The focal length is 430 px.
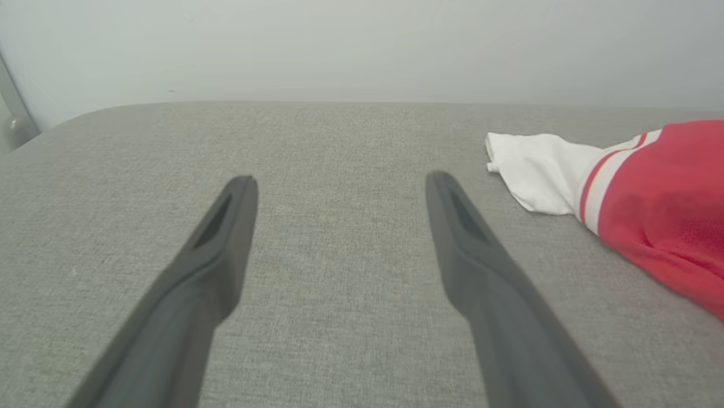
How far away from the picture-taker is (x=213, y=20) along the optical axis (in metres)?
0.58

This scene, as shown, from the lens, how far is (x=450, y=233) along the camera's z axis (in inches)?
3.32

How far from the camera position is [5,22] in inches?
24.08

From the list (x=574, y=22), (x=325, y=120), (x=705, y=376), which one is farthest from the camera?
(x=574, y=22)

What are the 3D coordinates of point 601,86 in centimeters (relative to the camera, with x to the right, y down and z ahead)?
(33.3, -16.2, 57.5)

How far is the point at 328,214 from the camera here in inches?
11.01

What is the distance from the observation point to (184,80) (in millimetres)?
642

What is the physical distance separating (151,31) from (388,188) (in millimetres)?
505

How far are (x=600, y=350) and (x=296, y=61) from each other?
528 mm

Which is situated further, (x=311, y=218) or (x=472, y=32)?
(x=472, y=32)

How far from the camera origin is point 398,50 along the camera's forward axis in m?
0.57

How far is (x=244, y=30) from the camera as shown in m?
0.58

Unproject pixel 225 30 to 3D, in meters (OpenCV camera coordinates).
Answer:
(-0.196, -0.248, 0.582)

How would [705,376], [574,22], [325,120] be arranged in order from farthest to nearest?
[574,22] → [325,120] → [705,376]

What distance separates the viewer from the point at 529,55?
1.832 feet

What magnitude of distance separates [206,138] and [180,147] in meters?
0.03

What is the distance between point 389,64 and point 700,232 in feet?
1.47

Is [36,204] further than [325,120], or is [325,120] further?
[325,120]

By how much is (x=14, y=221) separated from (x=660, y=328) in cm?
40.1

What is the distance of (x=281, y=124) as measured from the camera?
0.39 meters

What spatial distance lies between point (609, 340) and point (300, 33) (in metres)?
0.52

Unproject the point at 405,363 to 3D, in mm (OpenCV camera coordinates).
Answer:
(19, 71, 200)

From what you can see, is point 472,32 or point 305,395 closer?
point 305,395
